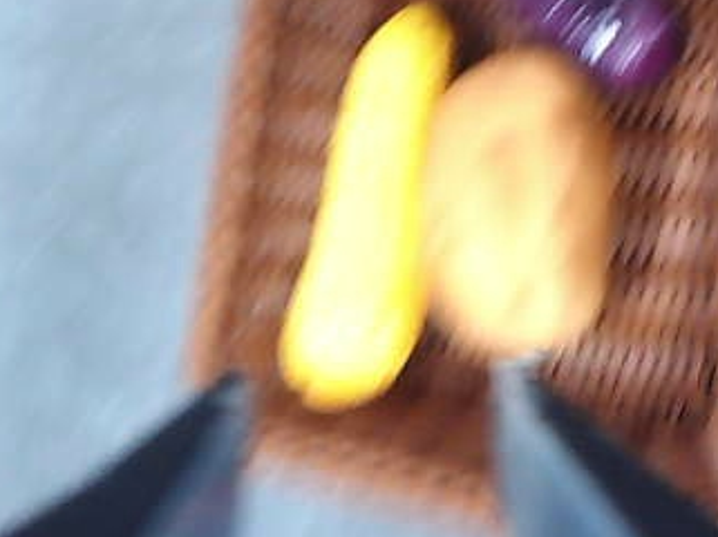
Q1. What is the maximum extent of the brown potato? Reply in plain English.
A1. Roughly 9.0cm at its longest.

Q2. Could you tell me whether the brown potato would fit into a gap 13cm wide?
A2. yes

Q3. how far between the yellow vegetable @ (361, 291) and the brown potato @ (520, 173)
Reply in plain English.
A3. Roughly 6.8cm in a straight line.

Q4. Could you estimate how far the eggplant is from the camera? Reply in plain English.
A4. Maybe 29.9cm.

